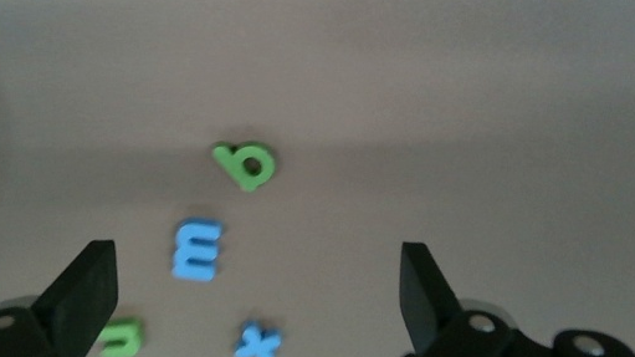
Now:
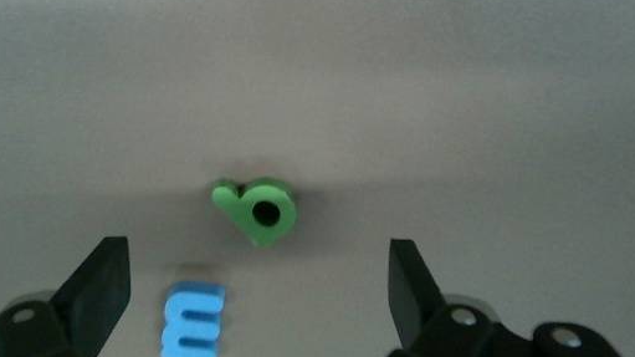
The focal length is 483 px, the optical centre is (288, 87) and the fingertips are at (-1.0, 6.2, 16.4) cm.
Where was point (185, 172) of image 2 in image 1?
[192, 133]
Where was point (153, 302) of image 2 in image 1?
[167, 233]
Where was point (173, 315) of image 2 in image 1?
[182, 241]
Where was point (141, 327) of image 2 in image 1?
[157, 251]
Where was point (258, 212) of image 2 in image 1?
[246, 165]
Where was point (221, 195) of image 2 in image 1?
[220, 153]
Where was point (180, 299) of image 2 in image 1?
[188, 229]
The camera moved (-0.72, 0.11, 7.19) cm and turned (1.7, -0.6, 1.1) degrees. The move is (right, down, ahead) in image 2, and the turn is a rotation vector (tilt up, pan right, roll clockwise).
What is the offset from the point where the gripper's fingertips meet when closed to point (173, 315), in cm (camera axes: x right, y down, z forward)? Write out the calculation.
Match in image 1: (182, 241)
Lens distortion: small
Without the rotation = (182, 241) rotated by (-1.7, 0.6, -1.1) degrees = (189, 259)
Parallax in y = 259 - 315 = -56 px
Pixels from centre = 259 - 87 = 172 px
Depth = (focal length * move down - pixels from centre * move ahead) / parallax = (483 * 0.11 - 172 * 7.19) / (-56) = (53.13 - 1236.68) / (-56) = -1183.55 / (-56) = 21.1 cm
Right of the camera = (x - centre x) * depth / focal length = (173 - 288) * 21.1 / 483 = -5.0 cm
Down from the camera = (y - centre y) * depth / focal length = (315 - 87) * 21.1 / 483 = 10.0 cm
Offset = (right, down, depth) - fingertips = (-5.0, 10.0, 21.1) - (-1.0, 6.2, 16.4) = (-4.0, 3.8, 4.7) cm
Would closing now pinch that exact spot? no
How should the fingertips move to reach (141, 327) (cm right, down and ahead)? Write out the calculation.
Match in image 1: (157, 251)
Lens distortion: small
Without the rotation = (157, 251) rotated by (-1.7, 0.6, -1.1) degrees = (164, 269)
Parallax in y = 269 - 327 = -58 px
Pixels from centre = 269 - 87 = 182 px
Depth = (focal length * move down - pixels from centre * move ahead) / parallax = (483 * 0.11 - 182 * 7.19) / (-58) = (53.13 - 1308.58) / (-58) = -1255.45 / (-58) = 21.6 cm
Right of the camera: about -6.7 cm
Down from the camera: about 10.8 cm
Offset = (right, down, depth) - fingertips = (-6.7, 10.8, 21.6) - (-1.0, 6.2, 16.4) = (-5.7, 4.6, 5.2) cm
Would closing now pinch that exact spot? no
